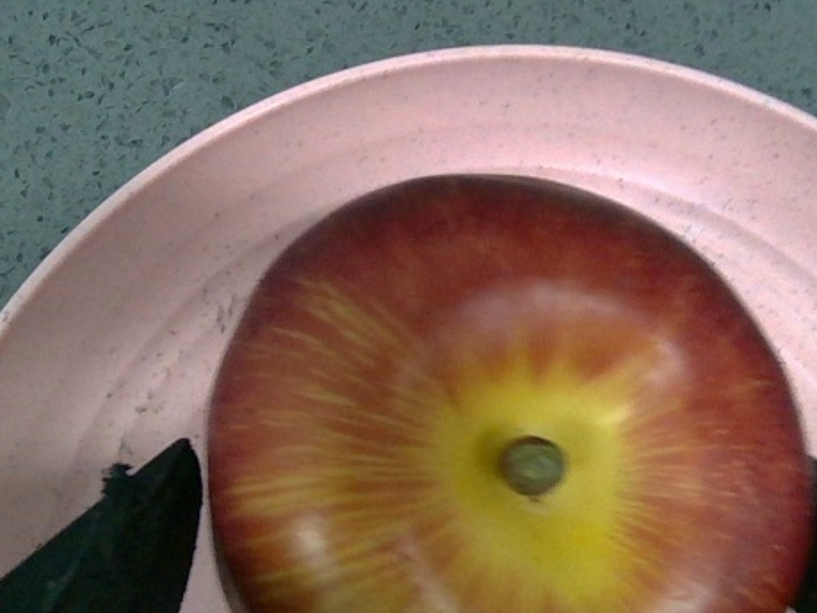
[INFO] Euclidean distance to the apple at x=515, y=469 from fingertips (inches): 1.3
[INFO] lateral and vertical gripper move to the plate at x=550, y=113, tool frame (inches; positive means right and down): [0.7, -1.4]
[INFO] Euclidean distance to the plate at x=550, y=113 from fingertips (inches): 3.0
